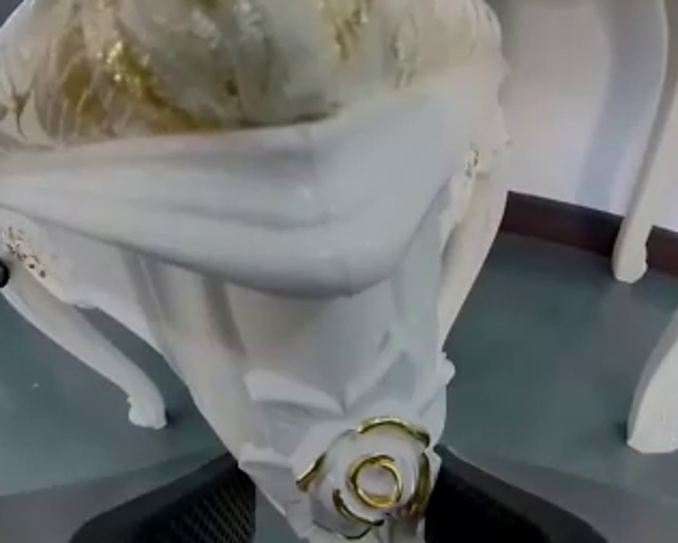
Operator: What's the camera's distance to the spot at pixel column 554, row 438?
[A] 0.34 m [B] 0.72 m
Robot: [A]
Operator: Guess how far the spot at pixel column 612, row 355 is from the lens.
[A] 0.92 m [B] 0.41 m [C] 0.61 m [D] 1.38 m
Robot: [B]
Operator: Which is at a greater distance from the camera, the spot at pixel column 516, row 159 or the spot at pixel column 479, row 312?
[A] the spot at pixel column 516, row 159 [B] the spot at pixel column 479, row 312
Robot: [A]
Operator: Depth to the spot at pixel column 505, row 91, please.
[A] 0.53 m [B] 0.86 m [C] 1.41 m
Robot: [A]
